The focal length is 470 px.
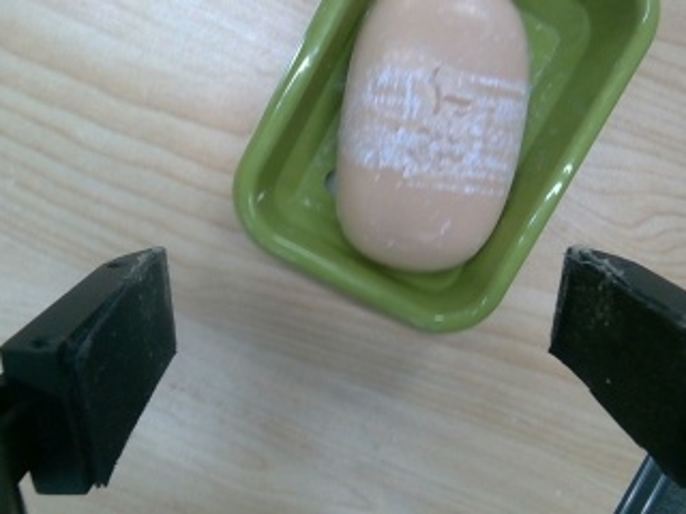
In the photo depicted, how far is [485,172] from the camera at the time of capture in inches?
5.28

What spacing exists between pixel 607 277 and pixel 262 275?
126 millimetres

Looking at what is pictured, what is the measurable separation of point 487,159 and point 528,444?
131 millimetres

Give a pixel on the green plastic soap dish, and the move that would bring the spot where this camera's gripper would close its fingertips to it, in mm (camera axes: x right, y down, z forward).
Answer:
[286,208], offset (-26, -22, 35)

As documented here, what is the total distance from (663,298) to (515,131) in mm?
77

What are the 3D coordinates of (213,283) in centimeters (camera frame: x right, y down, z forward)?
(-5.0, 1.0, 17.9)

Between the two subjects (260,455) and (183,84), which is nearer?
(183,84)

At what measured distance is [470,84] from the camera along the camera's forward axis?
0.429 ft

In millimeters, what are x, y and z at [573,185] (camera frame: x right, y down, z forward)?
(90, -28, 182)

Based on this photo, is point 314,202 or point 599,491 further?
point 599,491

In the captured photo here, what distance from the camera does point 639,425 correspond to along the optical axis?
2.98 inches

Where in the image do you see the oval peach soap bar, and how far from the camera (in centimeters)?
(436, 121), 13.1 centimeters

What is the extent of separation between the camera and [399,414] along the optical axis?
7.63 inches

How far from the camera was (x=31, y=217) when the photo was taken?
6.56 inches

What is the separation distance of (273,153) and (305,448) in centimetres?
12.6

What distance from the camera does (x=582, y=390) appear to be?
19.6 centimetres

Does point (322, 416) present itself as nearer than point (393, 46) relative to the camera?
No

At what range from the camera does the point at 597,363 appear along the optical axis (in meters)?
0.086

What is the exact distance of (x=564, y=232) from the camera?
0.185 meters
